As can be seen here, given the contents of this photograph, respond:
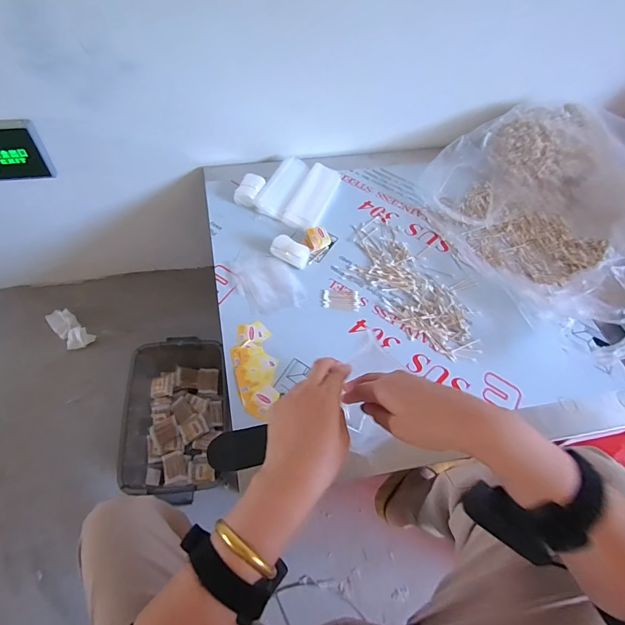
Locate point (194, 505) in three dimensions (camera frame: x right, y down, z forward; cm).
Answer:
(-27.0, 42.6, 84.4)

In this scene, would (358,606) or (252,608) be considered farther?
(358,606)

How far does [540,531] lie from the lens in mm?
329

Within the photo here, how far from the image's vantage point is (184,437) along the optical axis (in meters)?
1.02

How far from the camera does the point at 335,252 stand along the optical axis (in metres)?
0.85

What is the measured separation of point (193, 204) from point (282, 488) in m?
1.16

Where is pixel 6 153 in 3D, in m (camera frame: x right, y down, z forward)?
(-0.685, -0.357, 0.739)

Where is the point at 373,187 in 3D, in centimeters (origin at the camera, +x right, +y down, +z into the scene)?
(15.1, -32.9, 97.2)

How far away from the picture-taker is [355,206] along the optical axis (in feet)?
3.06

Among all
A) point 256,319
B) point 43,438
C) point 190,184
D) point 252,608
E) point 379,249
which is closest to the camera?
point 252,608

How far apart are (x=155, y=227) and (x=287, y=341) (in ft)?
2.67

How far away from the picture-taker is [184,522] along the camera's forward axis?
67.1 centimetres

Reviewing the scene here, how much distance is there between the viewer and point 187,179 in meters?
1.24

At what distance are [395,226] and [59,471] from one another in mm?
1056

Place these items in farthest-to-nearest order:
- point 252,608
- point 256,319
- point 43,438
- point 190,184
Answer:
point 190,184
point 43,438
point 256,319
point 252,608

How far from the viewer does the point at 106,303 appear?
3.852ft

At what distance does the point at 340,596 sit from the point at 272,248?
822 mm

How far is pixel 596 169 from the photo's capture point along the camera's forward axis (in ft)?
3.14

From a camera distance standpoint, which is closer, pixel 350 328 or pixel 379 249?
pixel 350 328

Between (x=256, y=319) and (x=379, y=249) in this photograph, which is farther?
(x=379, y=249)

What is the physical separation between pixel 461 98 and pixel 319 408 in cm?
172.9

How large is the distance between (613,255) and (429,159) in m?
0.44

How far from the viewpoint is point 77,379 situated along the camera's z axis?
42.43 inches
